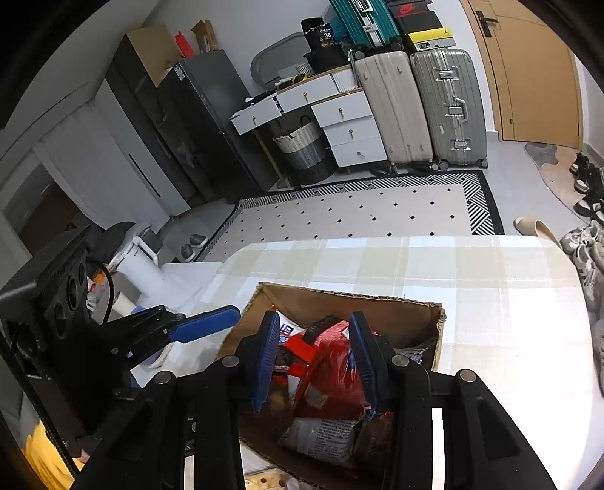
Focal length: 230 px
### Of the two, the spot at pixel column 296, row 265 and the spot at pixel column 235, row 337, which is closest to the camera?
spot at pixel column 235, row 337

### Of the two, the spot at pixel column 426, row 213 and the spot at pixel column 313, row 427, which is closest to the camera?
spot at pixel column 313, row 427

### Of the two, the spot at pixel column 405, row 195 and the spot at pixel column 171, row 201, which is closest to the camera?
spot at pixel column 405, row 195

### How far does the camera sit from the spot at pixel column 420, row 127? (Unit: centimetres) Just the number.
113.2

